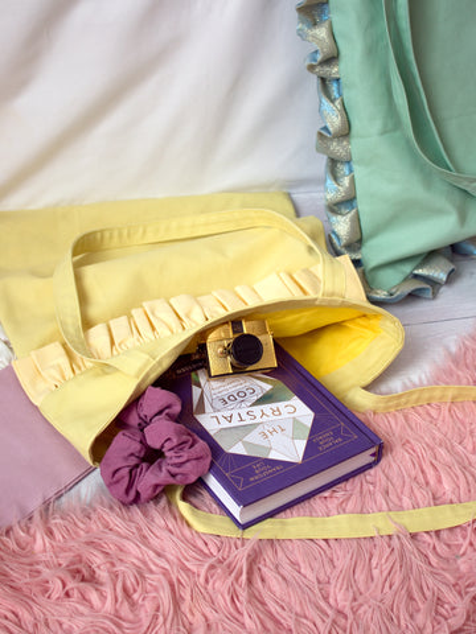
Tell me how far into the scene the purple hardcover book sits, measured from the camera. Give it in m. Return JSON.
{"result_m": 0.812}
Camera-wise, the purple scrunchie or the spot at pixel (78,118), which is closer? Return JSON.
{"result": "purple scrunchie"}
i need the depth for the spot at pixel (332,338)
Give it in m. Return JSON.
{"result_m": 0.959}
How far does the camera sit from the spot at pixel (35,83) in m? Return JSON.
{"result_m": 0.972}
Please tell me the depth of the spot at pixel (462,431) as seen from the camera. Give it in m. Return JSON.
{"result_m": 0.866}
